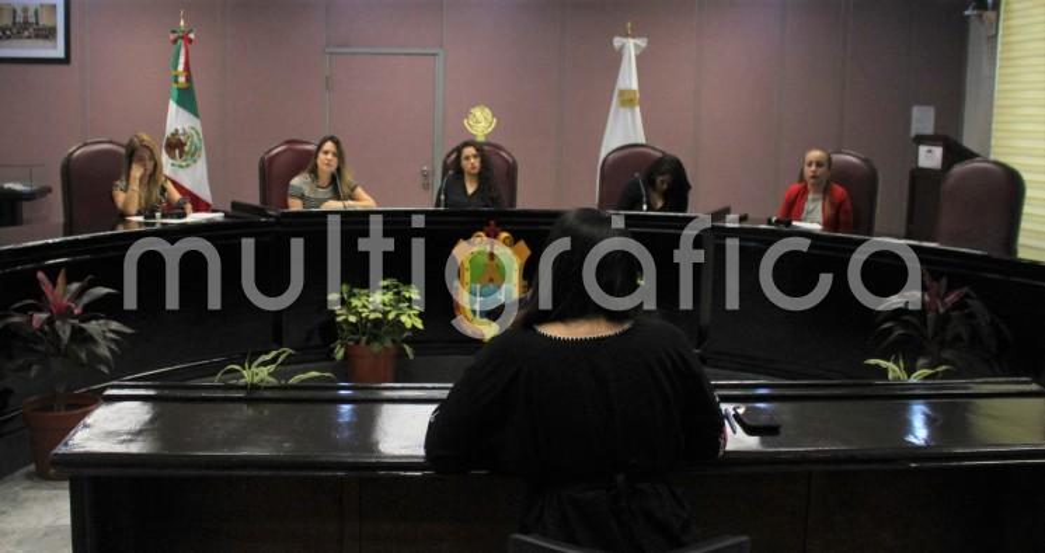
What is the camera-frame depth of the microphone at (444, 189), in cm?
579.1
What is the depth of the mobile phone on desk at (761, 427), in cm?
231.6
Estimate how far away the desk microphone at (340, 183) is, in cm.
580.1
